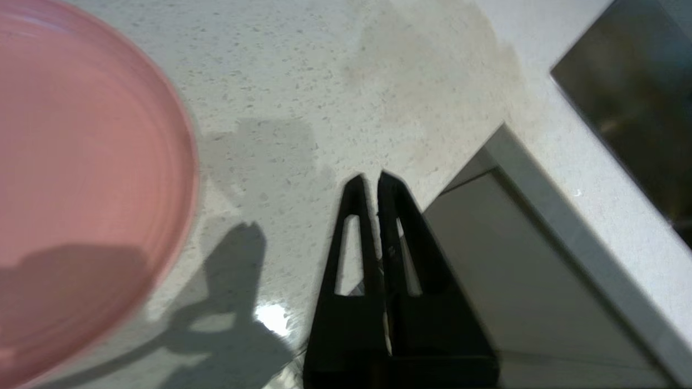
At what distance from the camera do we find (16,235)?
0.623 ft

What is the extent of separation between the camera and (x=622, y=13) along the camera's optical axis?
0.508m

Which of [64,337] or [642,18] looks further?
[642,18]

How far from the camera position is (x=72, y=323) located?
181 millimetres

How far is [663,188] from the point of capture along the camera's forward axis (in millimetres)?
397

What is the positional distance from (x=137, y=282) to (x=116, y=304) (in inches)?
0.58

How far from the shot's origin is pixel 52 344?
0.175 metres

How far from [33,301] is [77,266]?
0.024 metres

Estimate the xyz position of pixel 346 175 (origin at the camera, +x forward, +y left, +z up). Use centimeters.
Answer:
(27.2, 0.0, 1.4)

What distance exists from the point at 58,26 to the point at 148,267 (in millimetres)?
156

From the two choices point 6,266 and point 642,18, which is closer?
point 6,266

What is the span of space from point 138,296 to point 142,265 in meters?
0.020

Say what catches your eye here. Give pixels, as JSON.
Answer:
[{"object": "pink plate", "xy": [71, 180]}, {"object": "speckled white desk", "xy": [333, 80]}]

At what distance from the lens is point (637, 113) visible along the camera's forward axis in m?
0.433

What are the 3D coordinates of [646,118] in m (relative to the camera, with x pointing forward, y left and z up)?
(0.434, -0.362, 0.091)

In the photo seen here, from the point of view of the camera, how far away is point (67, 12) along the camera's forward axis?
0.221 m

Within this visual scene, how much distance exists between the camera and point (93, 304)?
0.188m
